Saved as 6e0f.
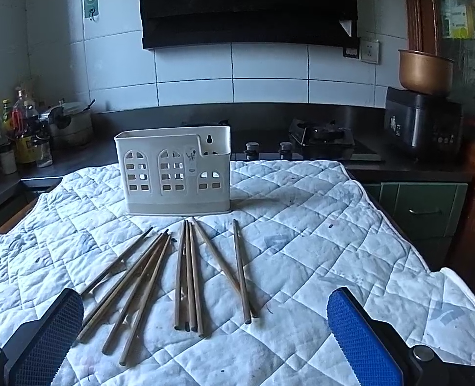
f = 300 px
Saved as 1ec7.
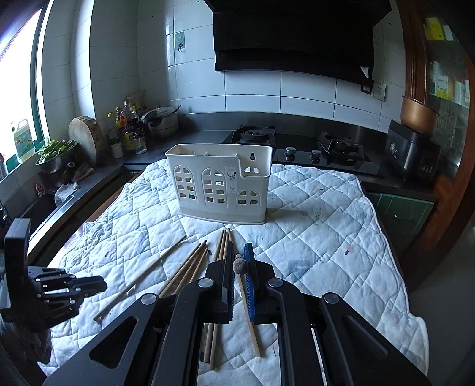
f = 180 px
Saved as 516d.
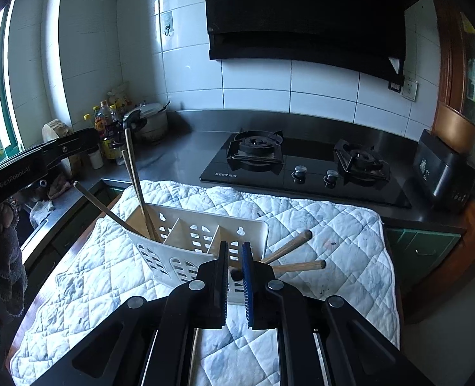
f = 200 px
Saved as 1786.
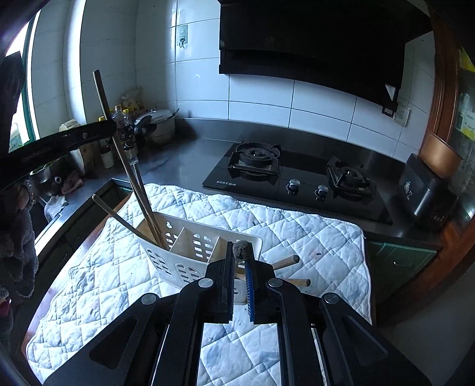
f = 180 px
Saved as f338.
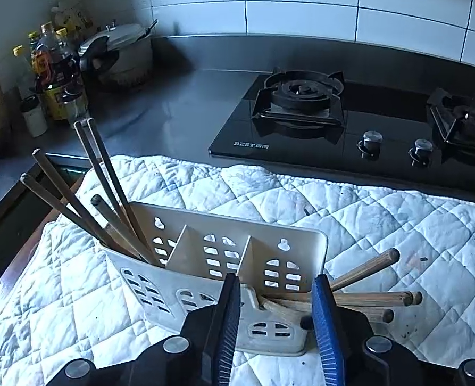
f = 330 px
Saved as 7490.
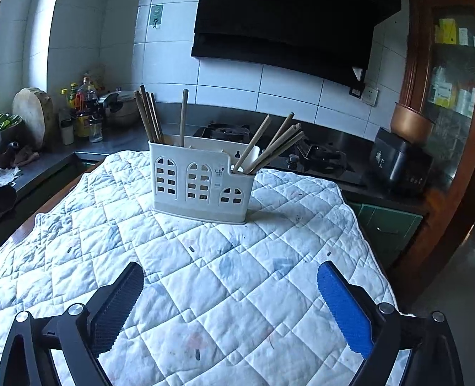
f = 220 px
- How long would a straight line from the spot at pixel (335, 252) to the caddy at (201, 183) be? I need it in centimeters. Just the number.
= 28.7
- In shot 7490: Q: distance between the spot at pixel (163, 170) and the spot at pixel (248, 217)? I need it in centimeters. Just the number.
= 19.4
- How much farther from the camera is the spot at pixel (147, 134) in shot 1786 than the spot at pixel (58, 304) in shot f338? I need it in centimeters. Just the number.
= 38.9
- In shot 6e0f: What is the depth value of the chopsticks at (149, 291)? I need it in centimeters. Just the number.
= 32.9
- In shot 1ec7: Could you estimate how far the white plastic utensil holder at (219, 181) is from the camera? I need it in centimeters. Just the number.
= 32.0
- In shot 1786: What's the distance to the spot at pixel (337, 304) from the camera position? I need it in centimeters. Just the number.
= 6.0
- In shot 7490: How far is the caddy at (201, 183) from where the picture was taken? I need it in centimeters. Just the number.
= 38.0
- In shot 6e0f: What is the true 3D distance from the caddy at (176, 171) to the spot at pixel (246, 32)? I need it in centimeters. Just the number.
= 86.6
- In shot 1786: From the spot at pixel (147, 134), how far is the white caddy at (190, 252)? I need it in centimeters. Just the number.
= 72.5
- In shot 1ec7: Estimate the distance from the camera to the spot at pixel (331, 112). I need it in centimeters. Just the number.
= 87.6
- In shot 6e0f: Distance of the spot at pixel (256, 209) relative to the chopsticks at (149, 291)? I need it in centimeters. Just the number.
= 26.9
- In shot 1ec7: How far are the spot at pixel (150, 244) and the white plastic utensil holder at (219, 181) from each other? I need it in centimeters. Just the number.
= 18.4
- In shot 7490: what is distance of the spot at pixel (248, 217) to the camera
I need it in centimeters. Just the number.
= 44.9
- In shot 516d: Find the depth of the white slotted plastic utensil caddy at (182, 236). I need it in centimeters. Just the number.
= 28.1
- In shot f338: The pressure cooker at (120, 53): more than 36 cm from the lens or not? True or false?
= true
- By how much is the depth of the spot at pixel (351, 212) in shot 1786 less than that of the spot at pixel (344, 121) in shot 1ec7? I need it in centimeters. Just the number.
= 32.8
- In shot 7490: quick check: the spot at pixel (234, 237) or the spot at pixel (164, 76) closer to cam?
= spot at pixel (234, 237)
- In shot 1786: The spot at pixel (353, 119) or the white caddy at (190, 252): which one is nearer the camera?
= white caddy at (190, 252)
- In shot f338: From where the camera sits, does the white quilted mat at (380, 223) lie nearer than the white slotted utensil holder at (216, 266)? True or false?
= false
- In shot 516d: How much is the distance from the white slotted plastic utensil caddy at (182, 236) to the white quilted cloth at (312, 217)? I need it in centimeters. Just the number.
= 30.6
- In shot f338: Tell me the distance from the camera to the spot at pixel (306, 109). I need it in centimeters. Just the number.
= 71.2
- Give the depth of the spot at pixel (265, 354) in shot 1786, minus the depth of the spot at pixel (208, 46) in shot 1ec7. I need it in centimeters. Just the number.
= -55.5
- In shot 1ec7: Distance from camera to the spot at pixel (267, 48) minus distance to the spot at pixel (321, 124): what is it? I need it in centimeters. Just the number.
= -23.7
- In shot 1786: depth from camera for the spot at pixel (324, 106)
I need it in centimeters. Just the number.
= 74.2
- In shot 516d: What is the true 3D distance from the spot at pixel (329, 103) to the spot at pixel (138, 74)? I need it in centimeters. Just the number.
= 104.3
